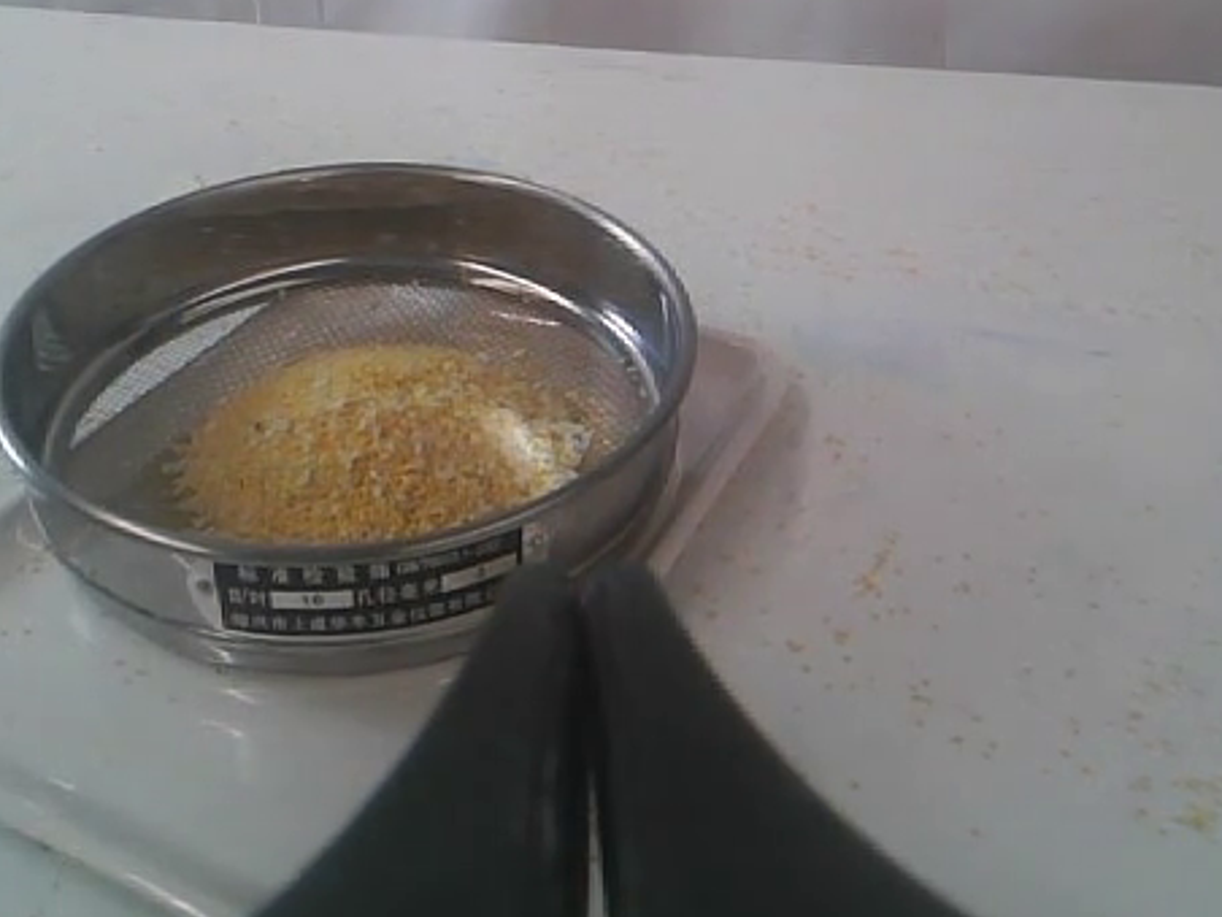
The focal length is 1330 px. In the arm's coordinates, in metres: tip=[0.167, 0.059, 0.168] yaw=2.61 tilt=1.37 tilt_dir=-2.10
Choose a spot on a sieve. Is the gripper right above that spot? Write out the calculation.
Sieve: at (101, 534)
Where the gripper would land: below the image
Gap right in the image ≈ -0.114 m
Gap up in the image ≈ 0.171 m
Image right, in the arm's axes = (cos(yaw), sin(yaw)) = (cos(2.61), sin(2.61)) = (-0.862, 0.507)
Image up, in the arm's axes = (-sin(yaw), cos(yaw)) = (-0.507, -0.862)
Move = gap right × image right + gap up × image up = -0.114 × (-0.862, 0.507) + 0.171 × (-0.507, -0.862) = (0.012, -0.205) m
Goal = tip + move = (0.167, 0.059) + (0.012, -0.205) = (0.179, -0.146) m
Distance to move = √(0.012² + (-0.205)²) = 0.205 m
Lined up (within 0.02 m)? 0.205 ≥ 0.02, so no
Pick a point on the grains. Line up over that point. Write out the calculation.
Grains: at (360, 442)
Where the gripper would land: below the image
Gap right in the image ≈ -0.064 m
Gap up in the image ≈ 0.261 m
Image right, in the arm's axes = (cos(yaw), sin(yaw)) = (cos(2.61), sin(2.61)) = (-0.862, 0.507)
Image up, in the arm's axes = (-sin(yaw), cos(yaw)) = (-0.507, -0.862)
Move = gap right × image right + gap up × image up = -0.064 × (-0.862, 0.507) + 0.261 × (-0.507, -0.862) = (-0.077, -0.257) m
Goal = tip + move = (0.167, 0.059) + (-0.077, -0.257) = (0.090, -0.198) m
Distance to move = √((-0.077)² + (-0.257)²) = 0.268 m
Lined up before the move (within 0.02 m)? 0.268 ≥ 0.02, so no
